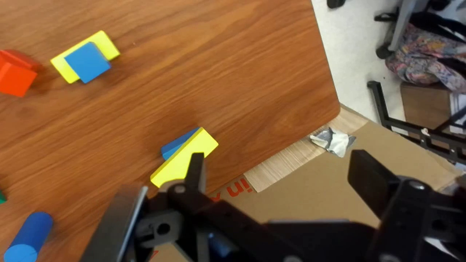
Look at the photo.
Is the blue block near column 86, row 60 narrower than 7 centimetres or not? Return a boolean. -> True
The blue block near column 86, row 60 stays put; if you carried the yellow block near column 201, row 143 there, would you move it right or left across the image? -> Left.
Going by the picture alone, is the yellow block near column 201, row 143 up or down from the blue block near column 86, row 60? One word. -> Down.
